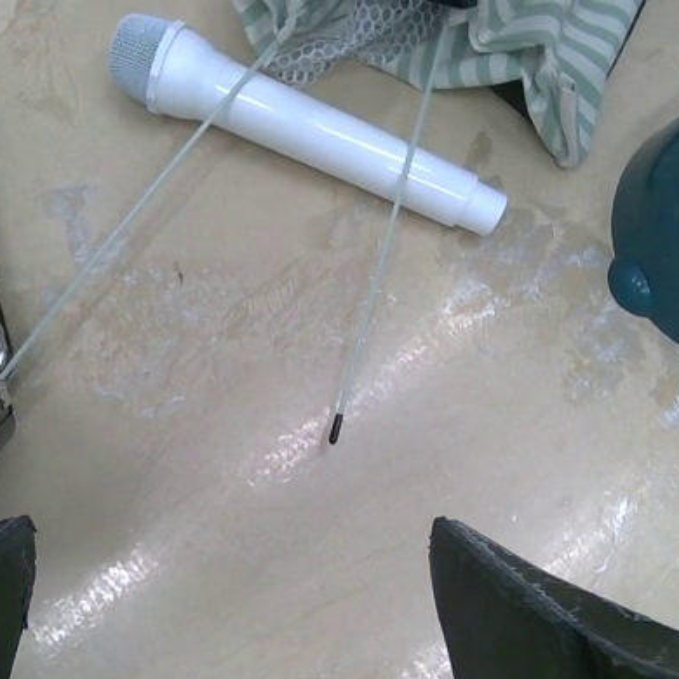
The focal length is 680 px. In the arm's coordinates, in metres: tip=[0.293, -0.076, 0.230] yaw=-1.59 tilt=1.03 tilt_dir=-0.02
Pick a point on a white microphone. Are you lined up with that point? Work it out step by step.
White microphone: at (164, 65)
Spot straight below the gripper: (243, 545)
Gap right in the image: about -0.044 m
Gap up in the image: about 0.250 m
Image right, in the arm's axes = (cos(yaw), sin(yaw)) = (cos(-1.59), sin(-1.59)) = (-0.019, -1.000)
Image up, in the arm's axes = (-sin(yaw), cos(yaw)) = (1.000, -0.019)
Move = gap right * image right + gap up * image up = -0.044 * (-0.019, -1.000) + 0.250 * (1.000, -0.019) = (0.251, 0.039) m
Target = tip + move = (0.293, -0.076) + (0.251, 0.039) = (0.544, -0.037) m
Distance to move = sqrt(0.251^2 + 0.039^2) = 0.254 m
Lined up (within 0.02 m)? 0.254 >= 0.02, so no
